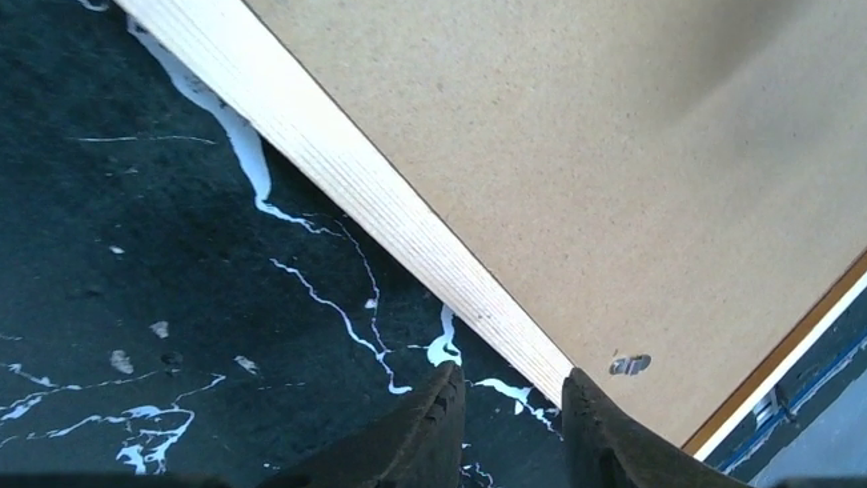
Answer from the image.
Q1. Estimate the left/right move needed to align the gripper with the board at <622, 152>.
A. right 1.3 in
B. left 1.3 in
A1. A

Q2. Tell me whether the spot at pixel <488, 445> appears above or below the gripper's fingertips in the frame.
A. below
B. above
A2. A

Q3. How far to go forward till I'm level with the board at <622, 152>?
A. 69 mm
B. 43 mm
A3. A

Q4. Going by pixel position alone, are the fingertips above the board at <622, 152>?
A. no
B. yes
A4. A

